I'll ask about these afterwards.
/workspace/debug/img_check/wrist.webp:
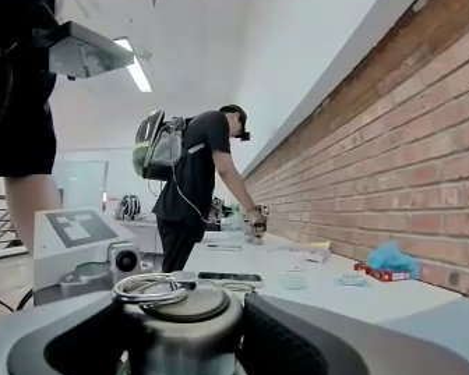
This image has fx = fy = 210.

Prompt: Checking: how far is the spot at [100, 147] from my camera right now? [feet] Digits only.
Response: 10.6

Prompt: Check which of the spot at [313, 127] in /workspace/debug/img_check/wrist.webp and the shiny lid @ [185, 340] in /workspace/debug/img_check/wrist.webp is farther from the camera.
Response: spot at [313, 127] in /workspace/debug/img_check/wrist.webp

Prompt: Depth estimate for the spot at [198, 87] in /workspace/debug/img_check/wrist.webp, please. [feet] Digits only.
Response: 11.5

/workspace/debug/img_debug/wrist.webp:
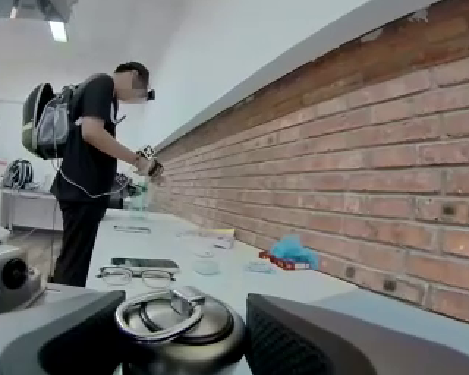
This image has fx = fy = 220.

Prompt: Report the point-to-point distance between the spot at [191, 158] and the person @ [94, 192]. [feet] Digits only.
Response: 2.6

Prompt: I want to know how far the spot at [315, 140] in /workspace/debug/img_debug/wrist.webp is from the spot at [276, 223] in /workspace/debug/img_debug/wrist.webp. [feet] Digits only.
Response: 1.0

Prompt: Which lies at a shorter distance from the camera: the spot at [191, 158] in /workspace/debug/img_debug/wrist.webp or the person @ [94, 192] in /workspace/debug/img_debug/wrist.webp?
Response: person @ [94, 192] in /workspace/debug/img_debug/wrist.webp

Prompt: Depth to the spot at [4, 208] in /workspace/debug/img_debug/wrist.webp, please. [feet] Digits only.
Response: 6.6

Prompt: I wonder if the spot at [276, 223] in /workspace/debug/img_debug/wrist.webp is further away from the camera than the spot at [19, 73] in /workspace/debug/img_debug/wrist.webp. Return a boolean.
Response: false

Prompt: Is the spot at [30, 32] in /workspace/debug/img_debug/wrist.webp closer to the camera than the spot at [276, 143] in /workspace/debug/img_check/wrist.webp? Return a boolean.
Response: false

